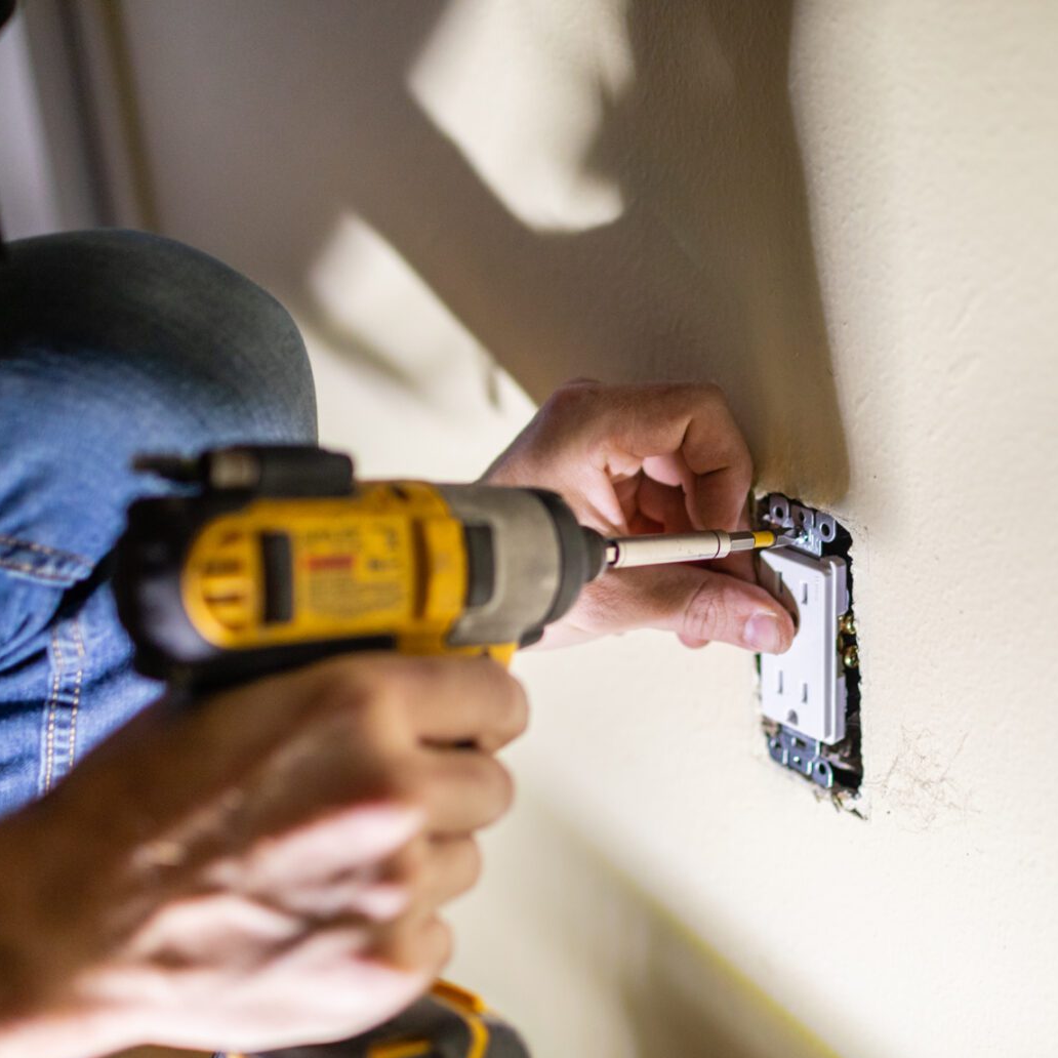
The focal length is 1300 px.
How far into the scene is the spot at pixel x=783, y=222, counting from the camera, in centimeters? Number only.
40.4
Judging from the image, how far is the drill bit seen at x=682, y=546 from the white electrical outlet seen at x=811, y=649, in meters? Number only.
0.071
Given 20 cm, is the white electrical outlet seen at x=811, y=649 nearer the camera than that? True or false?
false
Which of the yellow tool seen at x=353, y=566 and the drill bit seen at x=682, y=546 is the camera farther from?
drill bit
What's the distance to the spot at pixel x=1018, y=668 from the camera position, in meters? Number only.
0.372
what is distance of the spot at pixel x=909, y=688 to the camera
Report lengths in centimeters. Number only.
41.0
